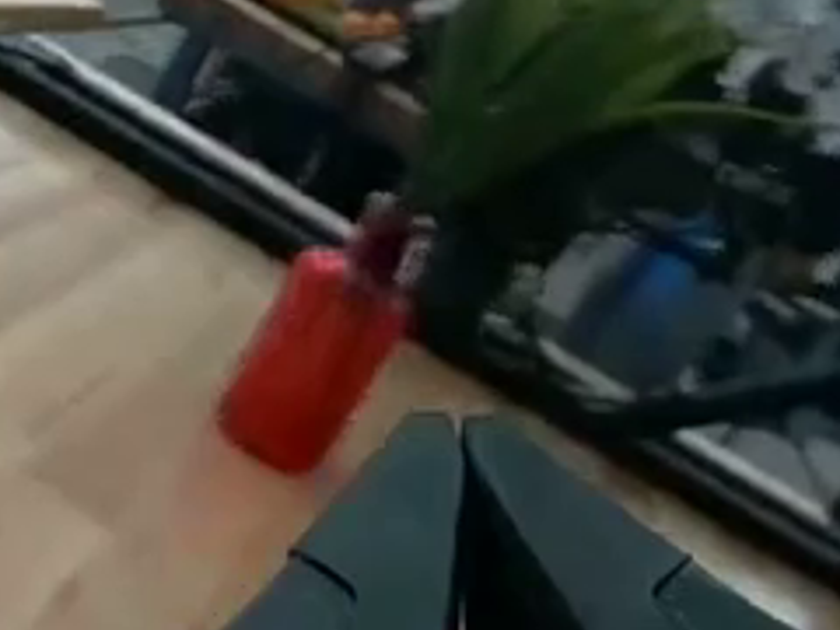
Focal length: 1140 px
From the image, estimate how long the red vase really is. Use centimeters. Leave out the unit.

12.6

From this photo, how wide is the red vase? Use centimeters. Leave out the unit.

5.4

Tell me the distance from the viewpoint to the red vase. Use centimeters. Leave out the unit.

50.2

